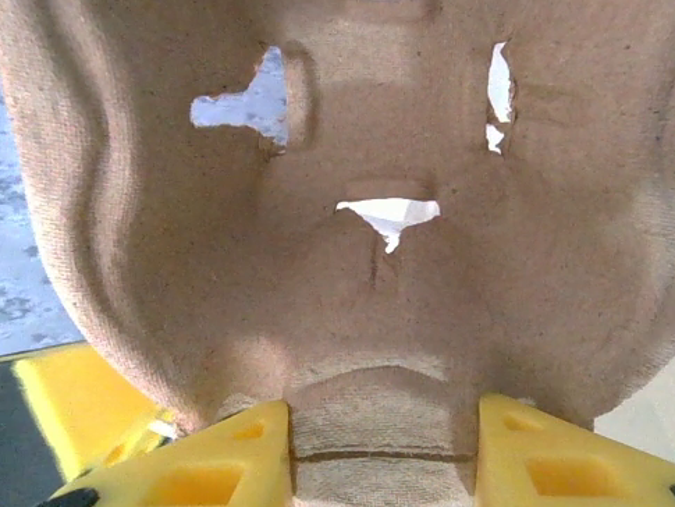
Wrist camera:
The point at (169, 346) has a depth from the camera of 0.09 meters.
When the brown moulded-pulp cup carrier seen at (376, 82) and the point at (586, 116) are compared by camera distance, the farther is the brown moulded-pulp cup carrier seen at (376, 82).
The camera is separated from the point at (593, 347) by 0.09 meters.
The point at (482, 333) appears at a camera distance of 0.09 meters.
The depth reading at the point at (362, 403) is 0.09 meters.
